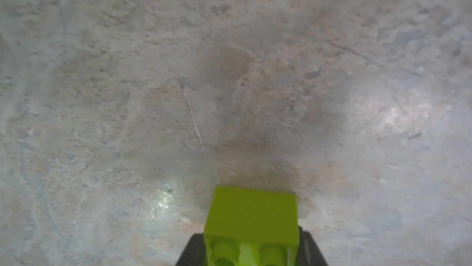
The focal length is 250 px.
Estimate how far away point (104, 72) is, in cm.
7.5
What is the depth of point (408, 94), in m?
0.068
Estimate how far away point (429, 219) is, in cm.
9.1
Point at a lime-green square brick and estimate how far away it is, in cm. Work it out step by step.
Location: (252, 226)
Opposite edges: (204, 240), (297, 250)
Size in the image = √((297 - 204)² + (250 - 240)²) = 94 px
Actual size ≈ 3.0 cm
Depth = focal length × actual size / size in the image = 250 × 3.0 / 94 = 8.0 cm
